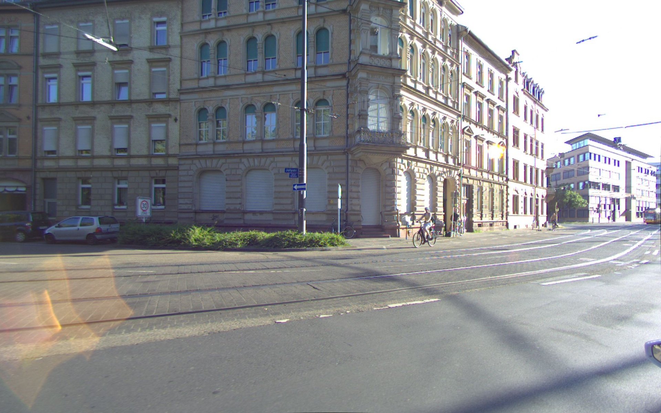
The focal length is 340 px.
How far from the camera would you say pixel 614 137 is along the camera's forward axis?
733 inches

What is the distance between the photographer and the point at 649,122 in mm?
18693

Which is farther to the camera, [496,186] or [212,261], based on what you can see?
[496,186]

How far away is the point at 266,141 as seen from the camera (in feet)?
69.7

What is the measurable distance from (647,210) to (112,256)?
100877mm

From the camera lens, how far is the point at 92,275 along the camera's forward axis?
26.9ft

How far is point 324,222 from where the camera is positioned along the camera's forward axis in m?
20.2

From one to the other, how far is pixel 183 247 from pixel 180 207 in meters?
8.49

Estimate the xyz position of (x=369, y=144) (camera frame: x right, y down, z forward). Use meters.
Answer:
(1.94, -3.36, 18.28)

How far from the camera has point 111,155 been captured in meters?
23.2

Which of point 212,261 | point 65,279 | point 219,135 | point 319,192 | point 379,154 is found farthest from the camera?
point 219,135

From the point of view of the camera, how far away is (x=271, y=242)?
1442 centimetres

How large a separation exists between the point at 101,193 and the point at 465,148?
91.6 feet

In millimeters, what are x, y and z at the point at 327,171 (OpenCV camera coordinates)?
(-316, -2113, 20127)

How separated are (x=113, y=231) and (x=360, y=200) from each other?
43.2ft

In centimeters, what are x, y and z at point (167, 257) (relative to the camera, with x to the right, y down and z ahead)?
(-557, 157, 1142)

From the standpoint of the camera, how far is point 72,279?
7704 millimetres

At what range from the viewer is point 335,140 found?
20.2 metres

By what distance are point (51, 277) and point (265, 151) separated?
14179 mm

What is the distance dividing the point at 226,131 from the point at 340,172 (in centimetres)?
802

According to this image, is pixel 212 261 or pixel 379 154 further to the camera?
pixel 379 154

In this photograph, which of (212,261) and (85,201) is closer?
(212,261)

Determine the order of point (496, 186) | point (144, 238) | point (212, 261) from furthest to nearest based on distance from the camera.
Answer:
1. point (496, 186)
2. point (144, 238)
3. point (212, 261)
